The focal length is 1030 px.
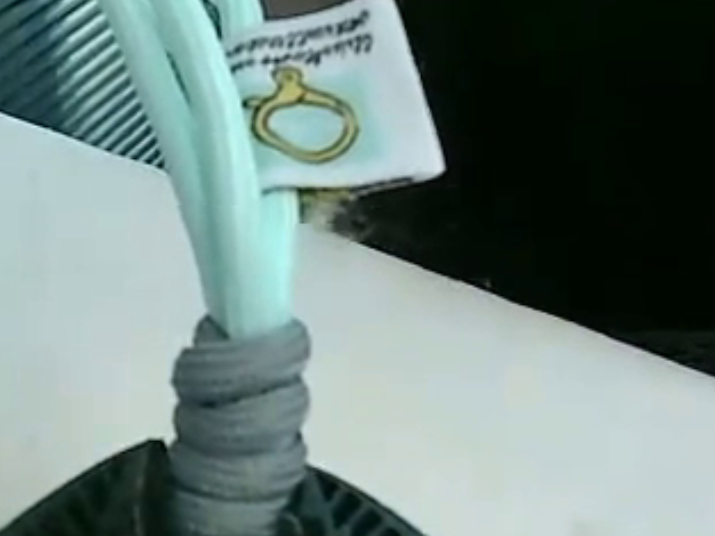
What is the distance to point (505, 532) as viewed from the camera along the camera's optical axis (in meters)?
0.360

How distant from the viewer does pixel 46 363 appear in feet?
1.289

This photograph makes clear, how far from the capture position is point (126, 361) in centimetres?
39.7

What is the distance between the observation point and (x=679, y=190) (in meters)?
0.464

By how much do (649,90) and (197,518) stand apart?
0.352 m

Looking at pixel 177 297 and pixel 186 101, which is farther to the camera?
pixel 177 297

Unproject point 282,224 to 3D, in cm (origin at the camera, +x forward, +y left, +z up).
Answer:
(13.0, 1.0, 0.6)

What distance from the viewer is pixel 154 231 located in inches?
17.59

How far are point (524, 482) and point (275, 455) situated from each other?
10.31 inches

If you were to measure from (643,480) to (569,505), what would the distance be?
0.097 ft

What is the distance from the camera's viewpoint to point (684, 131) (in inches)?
17.33

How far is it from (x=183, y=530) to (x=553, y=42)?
1.152ft

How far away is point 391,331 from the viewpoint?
0.416 m

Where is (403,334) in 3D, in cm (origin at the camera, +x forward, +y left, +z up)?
(41.5, -1.8, -2.7)

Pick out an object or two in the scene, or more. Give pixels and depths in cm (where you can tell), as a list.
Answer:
- little paper tag [332,99]: 13.2 cm
- grey cord wrap [236,455]

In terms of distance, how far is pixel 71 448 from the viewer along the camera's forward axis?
0.368 m

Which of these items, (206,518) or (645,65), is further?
(645,65)
